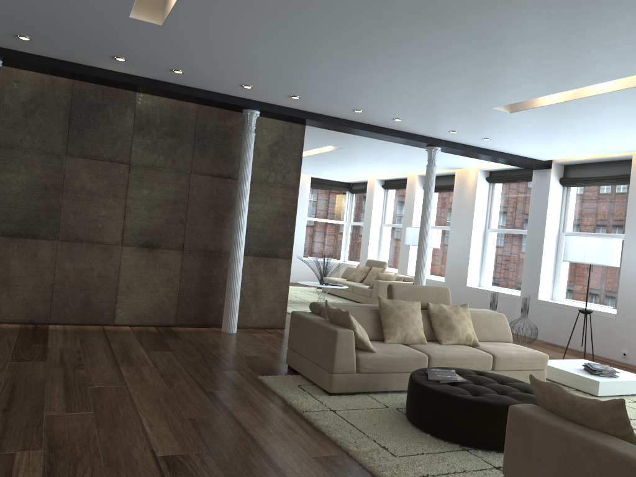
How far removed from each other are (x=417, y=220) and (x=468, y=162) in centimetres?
286

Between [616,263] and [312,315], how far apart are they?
435 centimetres

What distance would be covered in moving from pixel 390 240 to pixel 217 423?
10.7 meters

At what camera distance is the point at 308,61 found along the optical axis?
519 cm

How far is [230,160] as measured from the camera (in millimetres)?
7336

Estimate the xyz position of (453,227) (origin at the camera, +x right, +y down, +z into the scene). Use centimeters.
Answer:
(281, -24, 1145)

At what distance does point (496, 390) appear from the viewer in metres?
4.11

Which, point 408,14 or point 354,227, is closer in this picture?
point 408,14

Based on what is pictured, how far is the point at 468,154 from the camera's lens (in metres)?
8.73

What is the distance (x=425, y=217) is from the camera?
840 cm

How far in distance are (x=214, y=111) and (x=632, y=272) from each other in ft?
20.5

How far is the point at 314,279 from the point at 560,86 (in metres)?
10.9

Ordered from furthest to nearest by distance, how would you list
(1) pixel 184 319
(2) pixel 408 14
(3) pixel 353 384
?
(1) pixel 184 319 → (3) pixel 353 384 → (2) pixel 408 14

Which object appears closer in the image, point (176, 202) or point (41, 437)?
point (41, 437)

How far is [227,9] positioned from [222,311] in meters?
4.26

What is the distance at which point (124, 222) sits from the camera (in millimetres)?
6793

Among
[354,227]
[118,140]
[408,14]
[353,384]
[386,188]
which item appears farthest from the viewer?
[354,227]

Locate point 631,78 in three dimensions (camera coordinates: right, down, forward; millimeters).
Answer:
(2856, -1458, 5020)

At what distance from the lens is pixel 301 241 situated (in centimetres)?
1526

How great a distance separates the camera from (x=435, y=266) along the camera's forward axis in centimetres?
1238

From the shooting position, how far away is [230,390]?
4.63m

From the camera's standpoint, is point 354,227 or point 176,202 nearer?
point 176,202

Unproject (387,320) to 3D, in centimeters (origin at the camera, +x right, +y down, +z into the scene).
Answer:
(69, 81, 544)
